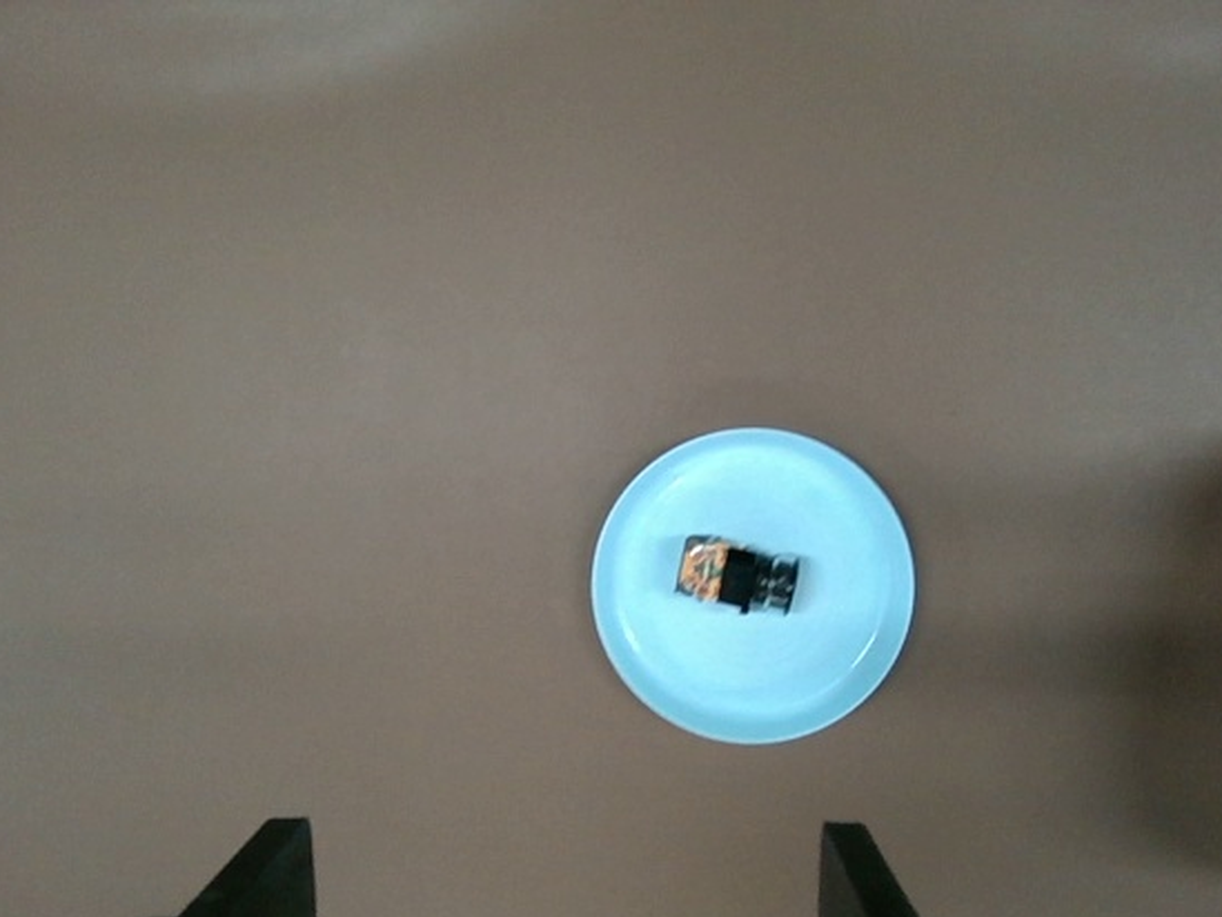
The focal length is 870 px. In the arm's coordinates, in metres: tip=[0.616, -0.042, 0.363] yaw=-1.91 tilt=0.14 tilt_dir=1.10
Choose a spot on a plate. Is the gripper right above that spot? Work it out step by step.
Plate: at (760, 679)
Going straight down, the gripper lands at: (690, 603)
Error right in the image ≈ 0.041 m
Error up in the image ≈ -0.047 m
Image right, in the arm's axes = (cos(yaw), sin(yaw)) = (cos(-1.91), sin(-1.91)) = (-0.333, -0.943)
Image up, in the arm's axes = (-sin(yaw), cos(yaw)) = (0.943, -0.333)
Move = error right × image right + error up × image up = 0.041 × (-0.333, -0.943) + (-0.047) × (0.943, -0.333) = (-0.058, -0.023) m
Goal = tip + move = (0.616, -0.042) + (-0.058, -0.023) = (0.558, -0.065) m
Length of the move = √((-0.058)² + (-0.023)²) = 0.062 m
Lined up (within 0.02 m)? 0.062 ≥ 0.02, so no
